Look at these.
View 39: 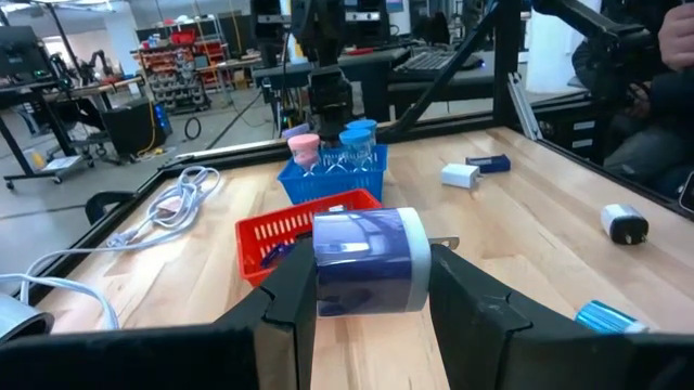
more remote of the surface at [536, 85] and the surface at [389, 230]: The surface at [536, 85]
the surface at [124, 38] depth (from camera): 4125 millimetres
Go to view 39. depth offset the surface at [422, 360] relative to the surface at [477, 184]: -246 millimetres
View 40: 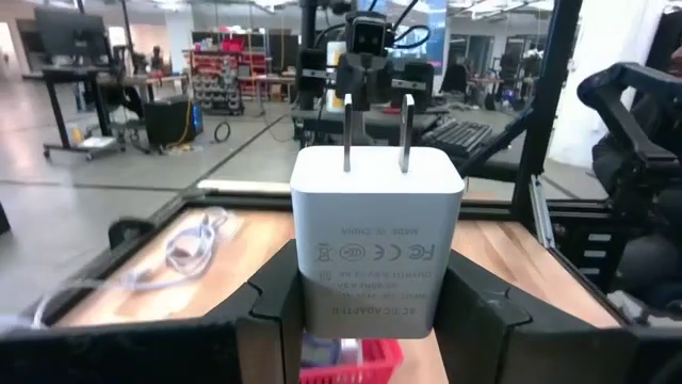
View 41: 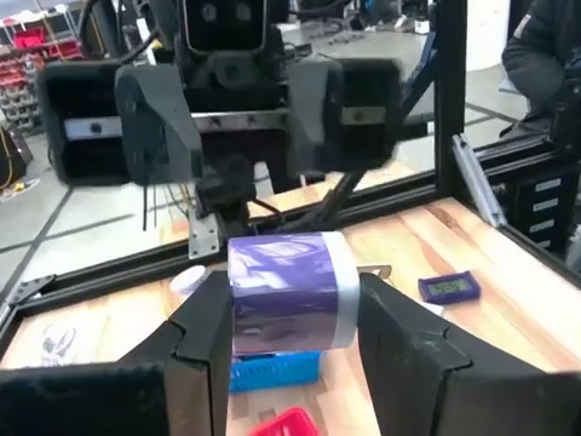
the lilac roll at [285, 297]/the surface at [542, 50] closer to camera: The lilac roll at [285, 297]
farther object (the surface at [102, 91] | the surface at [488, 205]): The surface at [488, 205]
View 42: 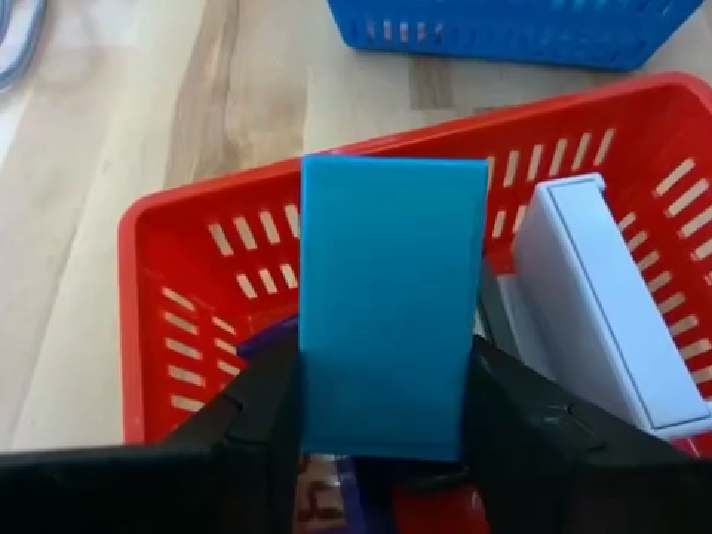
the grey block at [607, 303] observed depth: 101 millimetres
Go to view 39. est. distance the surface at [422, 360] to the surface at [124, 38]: 5149 millimetres
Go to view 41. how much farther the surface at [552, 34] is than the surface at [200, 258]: 559 millimetres
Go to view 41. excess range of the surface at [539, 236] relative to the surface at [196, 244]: 102 millimetres
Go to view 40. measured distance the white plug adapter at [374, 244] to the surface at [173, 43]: 5226 millimetres
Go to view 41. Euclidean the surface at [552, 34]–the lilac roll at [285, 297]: 1421 millimetres
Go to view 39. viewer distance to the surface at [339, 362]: 271 millimetres
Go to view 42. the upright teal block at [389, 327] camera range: 90 millimetres
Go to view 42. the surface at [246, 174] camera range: 121 millimetres
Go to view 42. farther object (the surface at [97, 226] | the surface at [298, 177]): The surface at [97, 226]
